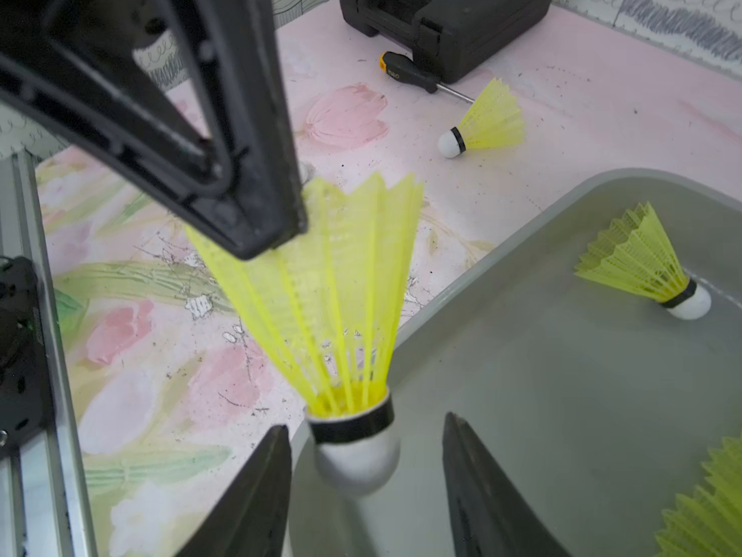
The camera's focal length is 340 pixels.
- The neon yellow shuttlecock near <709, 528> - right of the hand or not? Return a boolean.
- true
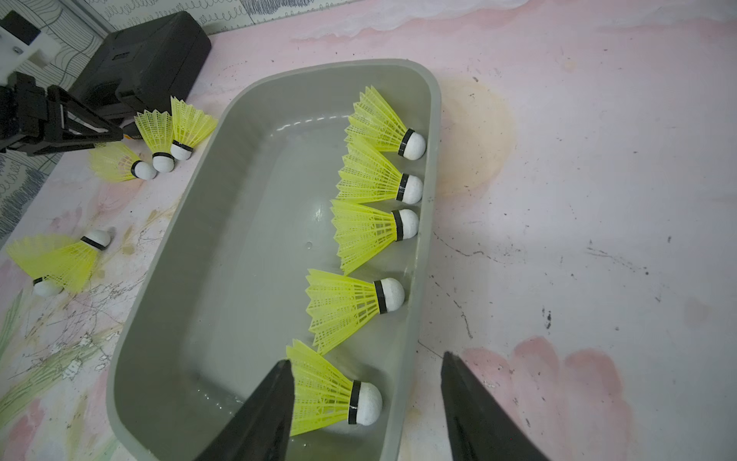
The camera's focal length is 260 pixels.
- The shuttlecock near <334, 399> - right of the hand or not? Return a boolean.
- false
